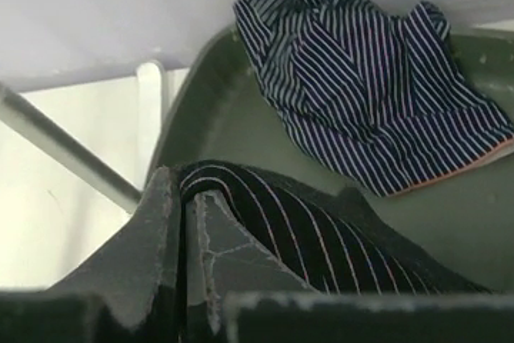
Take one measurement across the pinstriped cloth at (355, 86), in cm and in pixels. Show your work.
Physical size ≈ 16.9 cm
Endpoints: (287, 130), (448, 28)
Size in pixels = √((448 - 287)² + (130 - 28)²) = 191 px
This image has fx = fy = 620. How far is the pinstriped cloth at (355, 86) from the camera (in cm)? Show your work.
Depth = focal length × physical size / size in pixels = 620 × 16.9 / 191 = 54.9 cm
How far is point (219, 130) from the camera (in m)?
0.648
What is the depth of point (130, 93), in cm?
73.9
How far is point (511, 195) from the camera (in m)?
0.505
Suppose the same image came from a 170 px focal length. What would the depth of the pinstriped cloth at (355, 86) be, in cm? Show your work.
Depth = focal length × physical size / size in pixels = 170 × 16.9 / 191 = 15.0 cm
